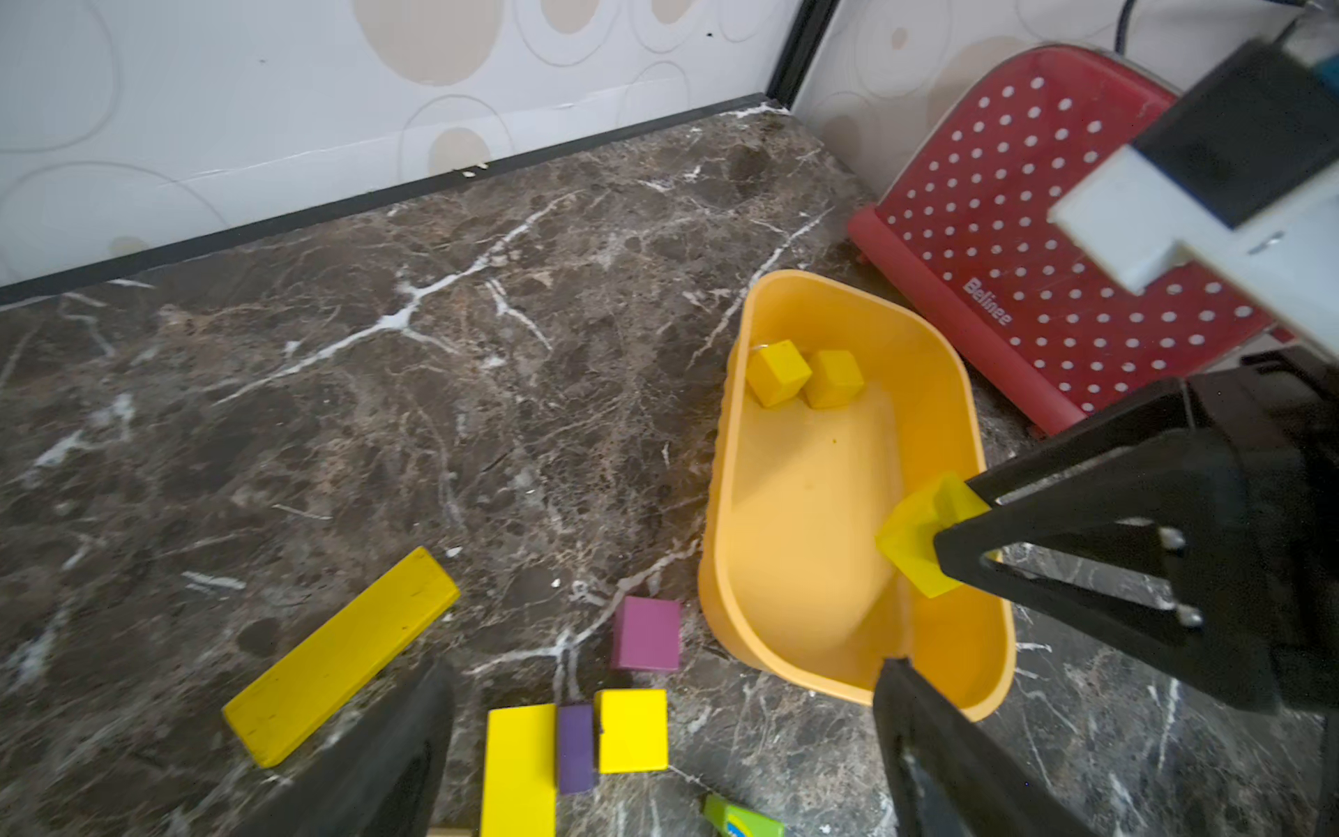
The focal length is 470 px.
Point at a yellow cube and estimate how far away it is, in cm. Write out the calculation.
Position in the image: (632, 729)
Edges: (600, 732), (668, 730)
Apparent size = √((668 - 600)² + (732 - 730)²) = 68 px
True size ≈ 3.0 cm
Depth = focal length × true size / apparent size = 470 × 3.0 / 68 = 20.7 cm
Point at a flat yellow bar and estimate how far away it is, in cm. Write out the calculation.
Position in the image: (339, 653)
Edges: (319, 628), (365, 684)
Apparent size = √((365 - 319)² + (684 - 628)²) = 72 px
True size ≈ 3.2 cm
Depth = focal length × true size / apparent size = 470 × 3.2 / 72 = 20.9 cm
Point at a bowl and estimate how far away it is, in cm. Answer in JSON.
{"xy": [724, 508], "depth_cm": 23.0}
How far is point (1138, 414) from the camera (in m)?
0.157
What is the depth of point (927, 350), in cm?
33.9
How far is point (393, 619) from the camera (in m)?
0.218
